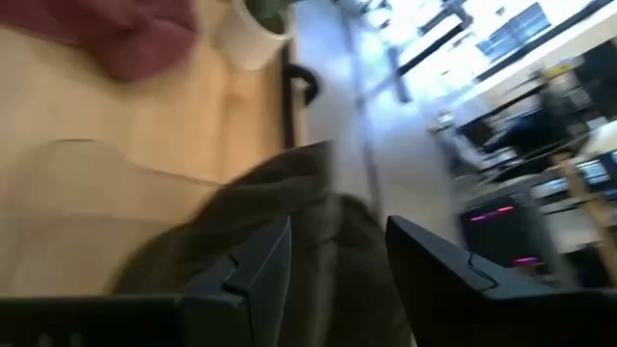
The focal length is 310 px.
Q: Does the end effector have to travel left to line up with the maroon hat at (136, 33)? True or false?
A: true
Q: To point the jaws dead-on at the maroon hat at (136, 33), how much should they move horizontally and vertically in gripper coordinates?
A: It's 0.196 metres left and 0.079 metres up.
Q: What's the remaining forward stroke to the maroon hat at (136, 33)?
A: 0.256 metres more.
